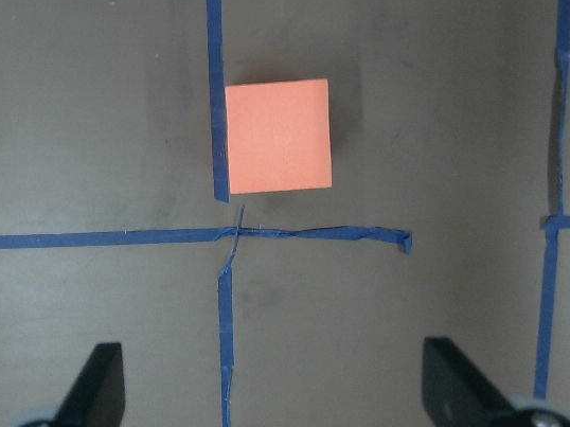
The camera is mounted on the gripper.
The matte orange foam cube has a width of 5.7 centimetres.
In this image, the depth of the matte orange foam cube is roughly 28.0 centimetres.
